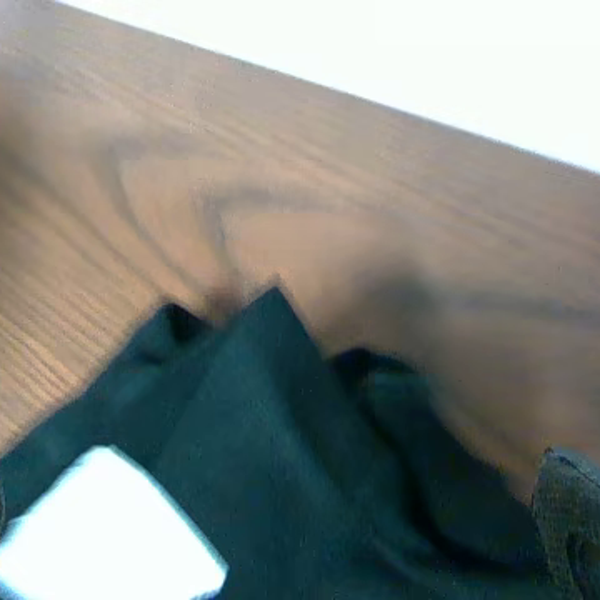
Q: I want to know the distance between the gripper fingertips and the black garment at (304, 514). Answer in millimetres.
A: 87 mm
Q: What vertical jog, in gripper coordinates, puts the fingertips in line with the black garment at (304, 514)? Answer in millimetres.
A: down by 64 mm
